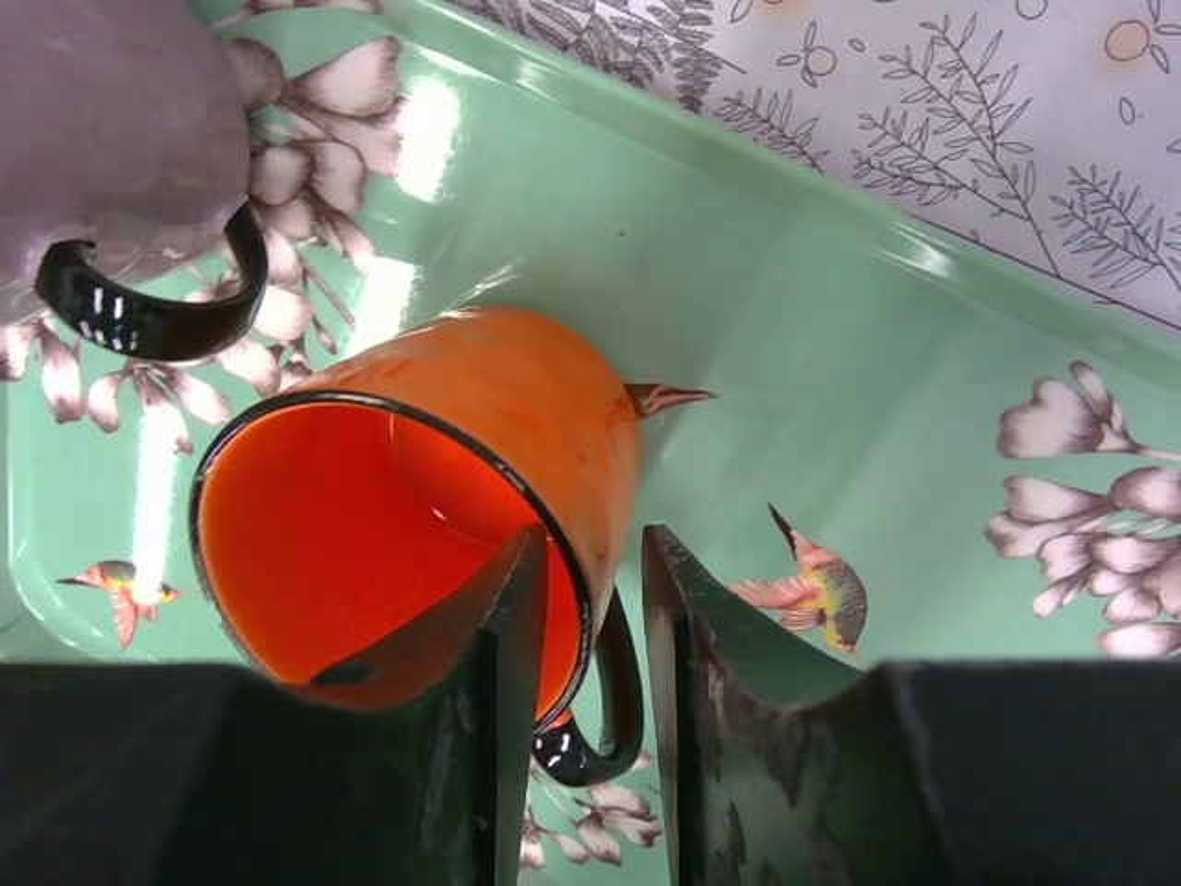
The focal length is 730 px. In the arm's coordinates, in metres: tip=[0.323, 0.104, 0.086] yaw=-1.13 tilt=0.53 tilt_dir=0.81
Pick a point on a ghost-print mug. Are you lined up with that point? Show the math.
Ghost-print mug: at (358, 493)
Spot straight below the gripper: (589, 544)
Offset right in the image ~ -0.074 m
Offset up in the image ~ -0.012 m (as if seen from straight overhead; perspective puts the point's pixel above the landing spot)
Image right, in the arm's axes = (cos(yaw), sin(yaw)) = (cos(-1.13), sin(-1.13)) = (0.427, -0.904)
Image up, in the arm's axes = (-sin(yaw), cos(yaw)) = (0.904, 0.427)
Move = offset right * image right + offset up * image up = -0.074 * (0.427, -0.904) + (-0.012) * (0.904, 0.427) = (-0.042, 0.062) m
Target = tip + move = (0.323, 0.104) + (-0.042, 0.062) = (0.281, 0.166) m
Distance to move = sqrt((-0.042)**2 + 0.062**2) = 0.075 m
Lined up (within 0.02 m)? 0.075 >= 0.02, so no
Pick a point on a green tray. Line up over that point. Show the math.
Green tray: at (956, 425)
Spot straight below the gripper: (589, 544)
Offset right in the image ~ 0.086 m
Offset up in the image ~ 0.007 m
Image right, in the arm's axes = (cos(yaw), sin(yaw)) = (cos(-1.13), sin(-1.13)) = (0.427, -0.904)
Image up, in the arm's axes = (-sin(yaw), cos(yaw)) = (0.904, 0.427)
Move = offset right * image right + offset up * image up = 0.086 * (0.427, -0.904) + 0.007 * (0.904, 0.427) = (0.043, -0.075) m
Target = tip + move = (0.323, 0.104) + (0.043, -0.075) = (0.366, 0.029) m
Distance to move = sqrt(0.043**2 + (-0.075)**2) = 0.086 m
Lined up to begin with (within 0.02 m)? 0.086 >= 0.02, so no
